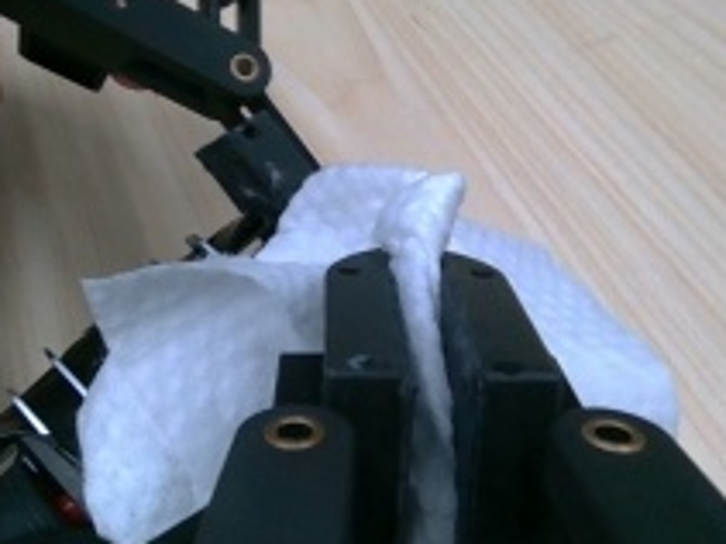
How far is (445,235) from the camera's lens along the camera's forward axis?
0.338 feet

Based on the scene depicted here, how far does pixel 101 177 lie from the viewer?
191 mm

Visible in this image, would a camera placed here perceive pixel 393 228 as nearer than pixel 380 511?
No

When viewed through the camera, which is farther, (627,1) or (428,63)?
(627,1)

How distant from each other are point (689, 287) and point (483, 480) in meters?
0.125

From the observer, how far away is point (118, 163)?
194mm

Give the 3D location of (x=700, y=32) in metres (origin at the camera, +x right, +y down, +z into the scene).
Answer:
(0.109, -0.077, 0.244)

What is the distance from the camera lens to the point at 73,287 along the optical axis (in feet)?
0.558

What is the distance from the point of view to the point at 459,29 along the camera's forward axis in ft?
0.781

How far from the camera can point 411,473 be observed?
0.085 m

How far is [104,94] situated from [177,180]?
4.1 centimetres

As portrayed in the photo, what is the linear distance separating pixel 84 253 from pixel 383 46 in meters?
0.112

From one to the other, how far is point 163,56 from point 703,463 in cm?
13.0

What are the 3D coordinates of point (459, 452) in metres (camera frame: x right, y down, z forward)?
(0.010, 0.019, 0.081)

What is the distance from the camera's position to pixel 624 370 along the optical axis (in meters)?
0.101

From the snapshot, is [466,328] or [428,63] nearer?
[466,328]

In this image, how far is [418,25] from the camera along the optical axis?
23.8 centimetres
